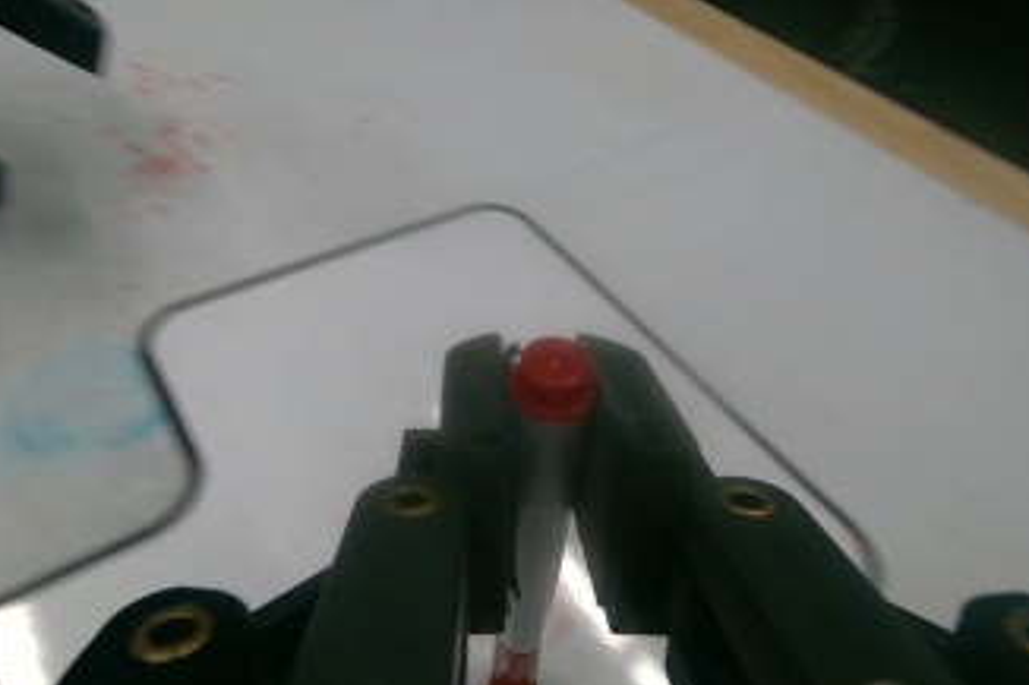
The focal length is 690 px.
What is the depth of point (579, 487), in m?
0.094
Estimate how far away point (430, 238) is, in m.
0.279
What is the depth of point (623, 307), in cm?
26.3
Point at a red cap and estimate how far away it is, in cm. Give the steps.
Position in the image: (553, 370)
Opposite edges: (512, 380), (594, 380)
Apparent span = 594 − 512 = 82 px
True span ≈ 1.1 cm
Depth = focal length × true span / apparent span = 690 × 1.1 / 82 = 9.3 cm
